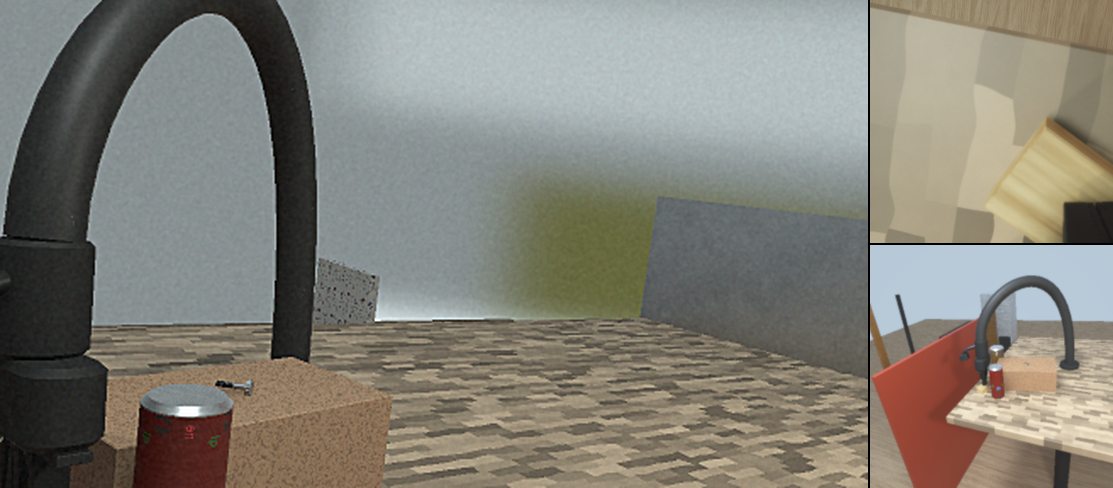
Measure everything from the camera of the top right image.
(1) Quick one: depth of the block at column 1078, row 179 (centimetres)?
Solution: Close to 12.5 centimetres.
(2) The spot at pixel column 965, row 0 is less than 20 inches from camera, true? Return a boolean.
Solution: False
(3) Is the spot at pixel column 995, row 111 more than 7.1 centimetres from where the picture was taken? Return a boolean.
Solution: True
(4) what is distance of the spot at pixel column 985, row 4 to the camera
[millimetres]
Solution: Roughly 1029 millimetres.
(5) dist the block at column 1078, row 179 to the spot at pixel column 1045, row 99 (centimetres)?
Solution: Best guess: 3.6 centimetres.
